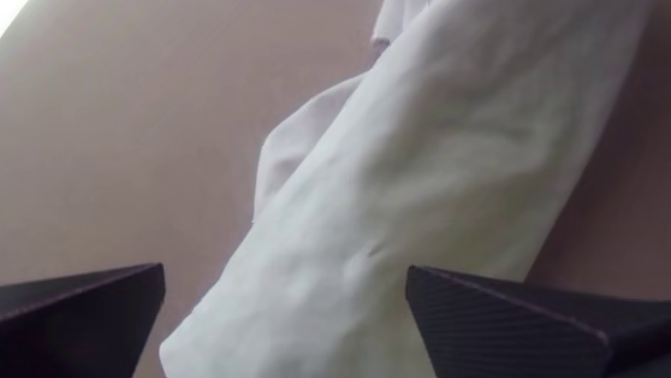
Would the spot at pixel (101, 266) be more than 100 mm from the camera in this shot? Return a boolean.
true
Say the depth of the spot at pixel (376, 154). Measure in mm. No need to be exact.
156 mm
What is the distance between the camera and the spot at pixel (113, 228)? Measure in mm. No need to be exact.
260 mm
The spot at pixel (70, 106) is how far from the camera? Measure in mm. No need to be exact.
287 mm
